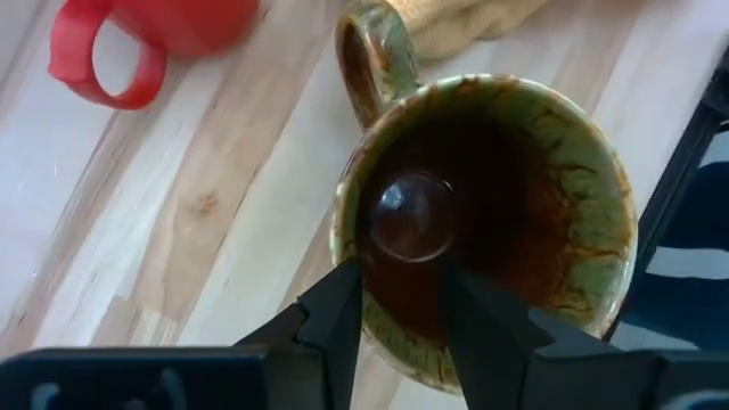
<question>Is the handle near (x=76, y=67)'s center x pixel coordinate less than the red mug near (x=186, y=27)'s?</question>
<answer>yes</answer>
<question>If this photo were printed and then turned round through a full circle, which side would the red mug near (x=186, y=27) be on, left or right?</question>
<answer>left</answer>
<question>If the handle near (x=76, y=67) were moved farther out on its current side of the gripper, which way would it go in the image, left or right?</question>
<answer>left</answer>
